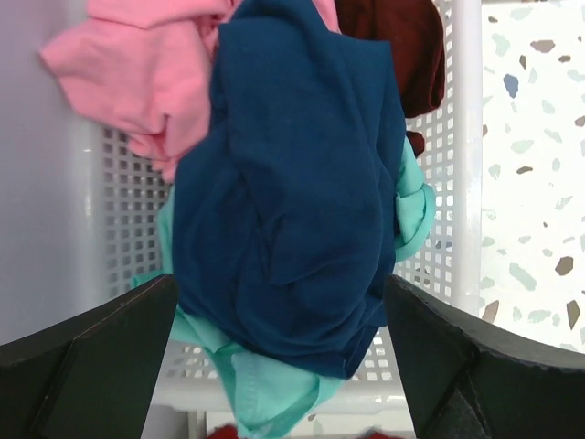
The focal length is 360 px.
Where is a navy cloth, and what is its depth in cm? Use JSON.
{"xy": [283, 224], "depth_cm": 22.7}
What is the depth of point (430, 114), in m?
0.26
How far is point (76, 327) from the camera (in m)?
0.09
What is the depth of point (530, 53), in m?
0.32
